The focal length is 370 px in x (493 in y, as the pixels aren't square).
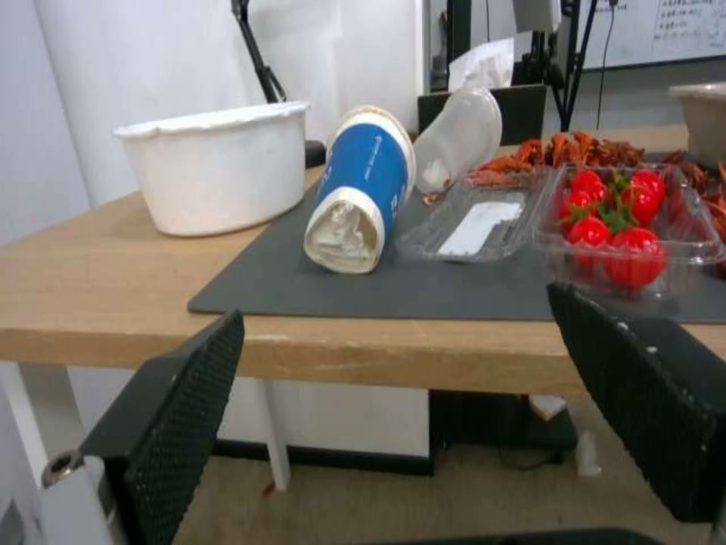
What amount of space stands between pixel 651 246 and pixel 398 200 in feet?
0.594

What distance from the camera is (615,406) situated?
0.089m

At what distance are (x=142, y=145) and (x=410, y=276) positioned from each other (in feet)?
0.988

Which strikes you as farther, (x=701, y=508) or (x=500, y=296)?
(x=500, y=296)

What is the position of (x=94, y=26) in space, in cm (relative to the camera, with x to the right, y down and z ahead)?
(-65.5, -45.7, 89.0)

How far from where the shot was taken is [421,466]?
44.06 inches

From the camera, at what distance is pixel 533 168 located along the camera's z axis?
1.355 ft

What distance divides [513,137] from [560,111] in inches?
59.20

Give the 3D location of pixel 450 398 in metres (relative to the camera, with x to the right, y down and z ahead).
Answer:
(0.302, 0.318, 1.263)

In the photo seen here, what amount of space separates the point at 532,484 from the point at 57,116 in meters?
1.476

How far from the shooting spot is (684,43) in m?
2.099

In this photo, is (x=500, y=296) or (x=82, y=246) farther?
(x=82, y=246)

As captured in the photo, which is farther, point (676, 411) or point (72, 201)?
point (72, 201)

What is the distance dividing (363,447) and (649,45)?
239.5 centimetres

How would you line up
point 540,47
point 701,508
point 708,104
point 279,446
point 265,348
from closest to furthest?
point 701,508
point 265,348
point 708,104
point 279,446
point 540,47

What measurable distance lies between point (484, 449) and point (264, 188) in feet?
3.385

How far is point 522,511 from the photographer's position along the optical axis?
0.997 m

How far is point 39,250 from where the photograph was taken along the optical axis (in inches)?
17.63

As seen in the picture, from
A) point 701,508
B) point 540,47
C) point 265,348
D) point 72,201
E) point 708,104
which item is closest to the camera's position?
point 701,508

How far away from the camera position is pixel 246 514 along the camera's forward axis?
109.3cm

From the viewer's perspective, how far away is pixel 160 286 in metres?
0.326

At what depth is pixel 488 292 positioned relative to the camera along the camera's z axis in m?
0.255

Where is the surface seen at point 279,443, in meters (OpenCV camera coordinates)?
(-0.260, 0.397, 1.151)
